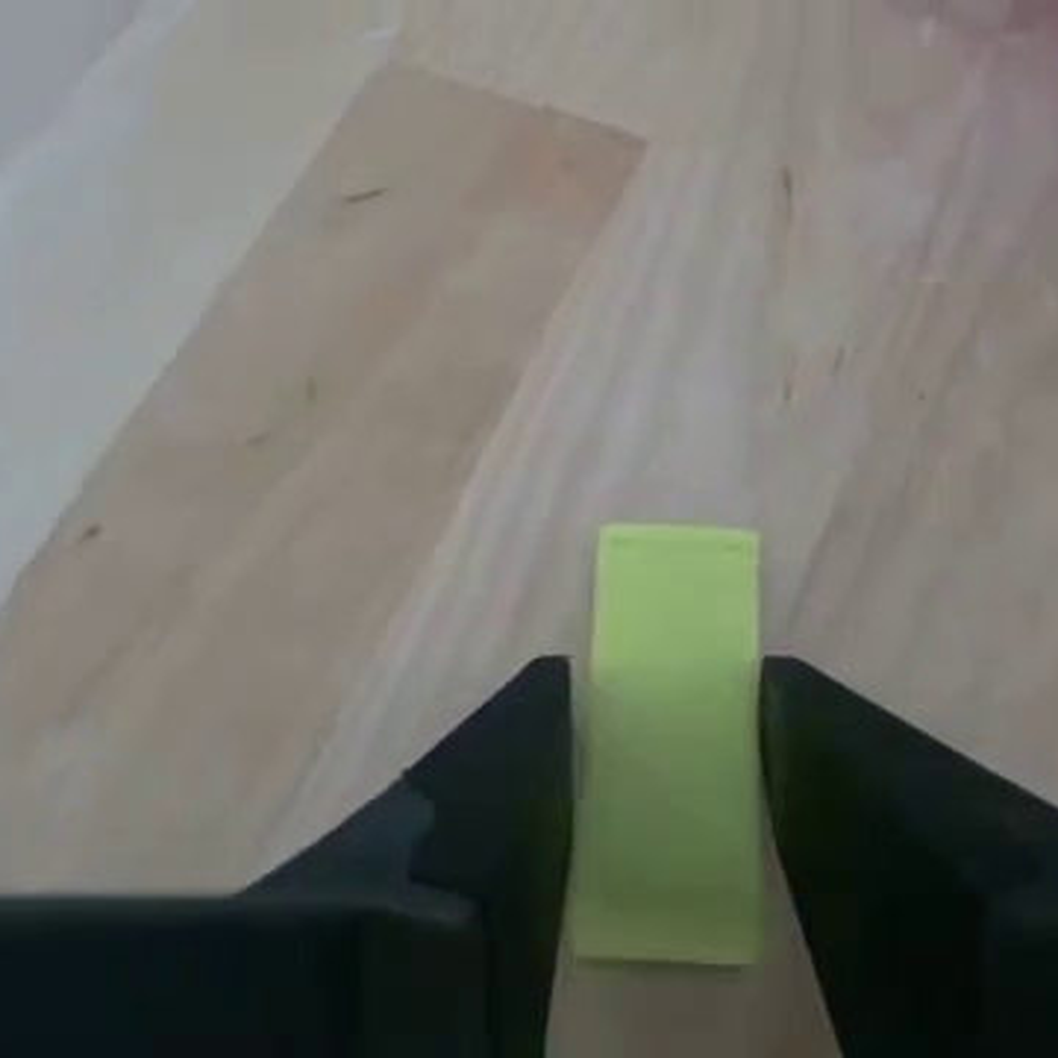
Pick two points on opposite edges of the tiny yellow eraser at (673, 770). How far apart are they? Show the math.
Real size ≈ 5.0 cm
Edge pixels: (663, 959), (687, 527)
Size in the image = √((687 − 663)² + (959 − 527)²) = 433 px
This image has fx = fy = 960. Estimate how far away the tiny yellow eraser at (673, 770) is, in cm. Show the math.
Distance = focal length × real size / size in the image = 960 × 5.0 / 433 = 11.1 cm
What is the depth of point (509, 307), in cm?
13.8
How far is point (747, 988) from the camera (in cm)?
10.1
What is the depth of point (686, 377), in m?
0.132
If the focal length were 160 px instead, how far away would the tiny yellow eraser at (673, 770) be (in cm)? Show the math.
Distance = focal length × real size / size in the image = 160 × 5.0 / 433 = 1.8 cm
